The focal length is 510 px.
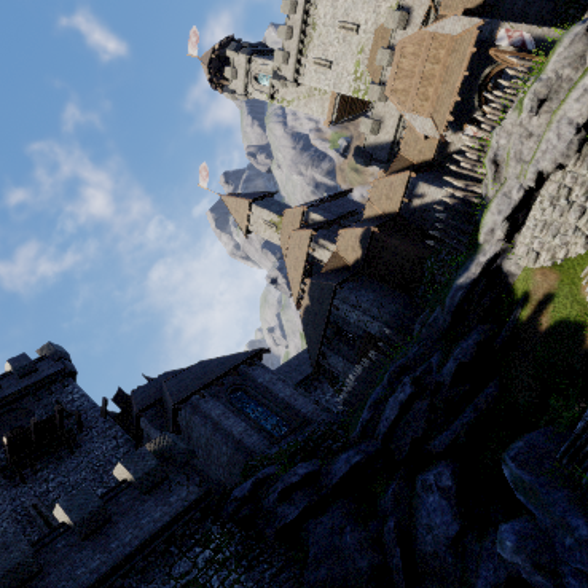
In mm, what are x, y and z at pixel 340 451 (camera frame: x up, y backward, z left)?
(-7365, -24811, -1950)

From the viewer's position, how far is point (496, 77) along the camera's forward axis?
40802 mm

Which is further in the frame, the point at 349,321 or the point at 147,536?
the point at 349,321

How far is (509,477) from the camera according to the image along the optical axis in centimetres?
1749

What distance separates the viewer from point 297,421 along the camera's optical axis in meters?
26.6

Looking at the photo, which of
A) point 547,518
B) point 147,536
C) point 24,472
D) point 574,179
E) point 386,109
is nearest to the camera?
point 547,518

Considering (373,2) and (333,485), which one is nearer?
(333,485)

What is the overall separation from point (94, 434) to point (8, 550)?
508 inches

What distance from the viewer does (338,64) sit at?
182 ft

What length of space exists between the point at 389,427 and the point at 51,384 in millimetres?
22684

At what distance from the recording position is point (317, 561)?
2020 centimetres

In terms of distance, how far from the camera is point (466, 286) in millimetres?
23913

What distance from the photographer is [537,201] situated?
72.6 ft

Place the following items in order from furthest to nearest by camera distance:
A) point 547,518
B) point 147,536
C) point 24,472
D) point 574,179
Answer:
point 24,472
point 574,179
point 147,536
point 547,518

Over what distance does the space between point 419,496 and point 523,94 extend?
54.8 feet

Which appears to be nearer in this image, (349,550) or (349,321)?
(349,550)

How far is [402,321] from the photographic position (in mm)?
30867

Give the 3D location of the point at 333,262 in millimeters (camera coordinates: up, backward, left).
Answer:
(2298, -36782, -2509)

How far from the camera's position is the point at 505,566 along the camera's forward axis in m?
18.3

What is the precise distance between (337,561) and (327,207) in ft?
99.0

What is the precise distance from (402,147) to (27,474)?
3257 cm

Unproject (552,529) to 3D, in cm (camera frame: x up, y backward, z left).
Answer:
(-643, -1554, -687)

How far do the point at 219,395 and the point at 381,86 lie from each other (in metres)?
33.7
